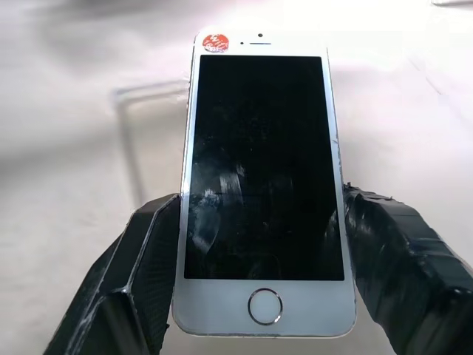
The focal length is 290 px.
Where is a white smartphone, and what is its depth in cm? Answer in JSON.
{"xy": [261, 271], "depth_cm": 8.6}
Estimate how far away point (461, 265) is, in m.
0.057
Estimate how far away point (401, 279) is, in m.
0.063
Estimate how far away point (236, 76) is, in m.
0.115
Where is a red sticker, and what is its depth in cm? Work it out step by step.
Pixel: (216, 44)
Endpoints: (202, 43), (228, 43)
Size in the image = 228 - 202 = 26 px
Physical size ≈ 1.1 cm
Distance = focal length * physical size / size in the image = 290 * 1.1 / 26 = 12.3 cm
